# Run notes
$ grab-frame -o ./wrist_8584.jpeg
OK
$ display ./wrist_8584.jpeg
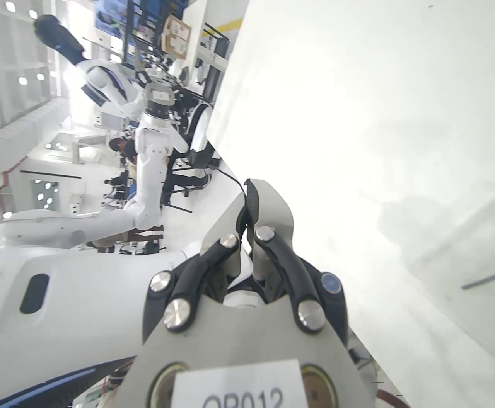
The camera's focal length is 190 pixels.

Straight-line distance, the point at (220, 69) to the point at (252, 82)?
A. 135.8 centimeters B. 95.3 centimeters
A.
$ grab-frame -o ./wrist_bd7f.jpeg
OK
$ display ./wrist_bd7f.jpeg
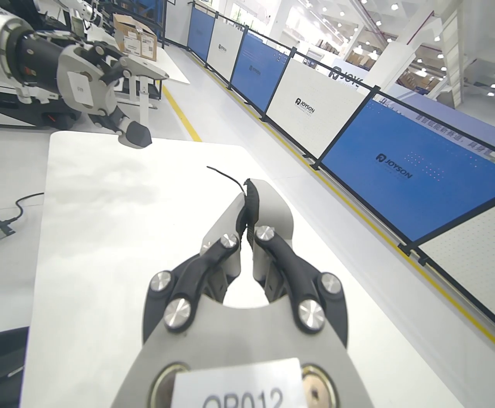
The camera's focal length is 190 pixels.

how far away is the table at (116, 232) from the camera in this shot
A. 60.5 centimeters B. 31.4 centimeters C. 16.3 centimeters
B.
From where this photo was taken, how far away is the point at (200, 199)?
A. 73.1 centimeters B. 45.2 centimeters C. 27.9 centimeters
B.
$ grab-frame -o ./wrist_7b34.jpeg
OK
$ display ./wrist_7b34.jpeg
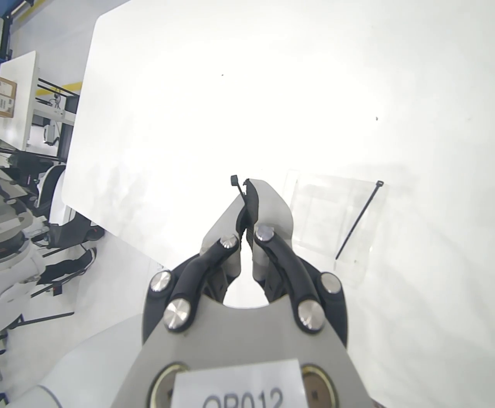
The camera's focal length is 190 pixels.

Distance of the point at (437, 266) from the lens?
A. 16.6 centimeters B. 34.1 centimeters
A.
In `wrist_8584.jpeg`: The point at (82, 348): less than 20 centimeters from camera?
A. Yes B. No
B.
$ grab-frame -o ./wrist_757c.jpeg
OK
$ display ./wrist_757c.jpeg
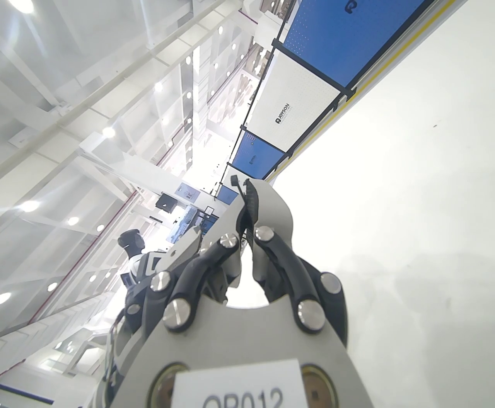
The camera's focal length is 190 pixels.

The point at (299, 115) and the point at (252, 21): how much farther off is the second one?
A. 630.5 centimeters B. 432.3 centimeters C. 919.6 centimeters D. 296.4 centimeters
B.
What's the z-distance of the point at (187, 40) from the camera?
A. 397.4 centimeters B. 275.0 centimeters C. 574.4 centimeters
C.
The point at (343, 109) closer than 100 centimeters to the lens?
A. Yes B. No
B.
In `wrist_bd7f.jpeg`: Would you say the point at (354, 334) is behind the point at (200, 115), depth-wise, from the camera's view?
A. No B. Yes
A.
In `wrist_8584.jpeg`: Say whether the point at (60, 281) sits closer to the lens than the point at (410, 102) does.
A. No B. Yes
A.
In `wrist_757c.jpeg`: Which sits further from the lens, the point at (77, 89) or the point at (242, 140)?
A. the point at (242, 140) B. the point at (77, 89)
B.
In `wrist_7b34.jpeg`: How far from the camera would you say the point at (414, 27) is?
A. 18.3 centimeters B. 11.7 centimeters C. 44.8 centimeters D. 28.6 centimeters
A.
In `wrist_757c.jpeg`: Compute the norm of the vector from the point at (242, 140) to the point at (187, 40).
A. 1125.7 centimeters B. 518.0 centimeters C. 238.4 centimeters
B.
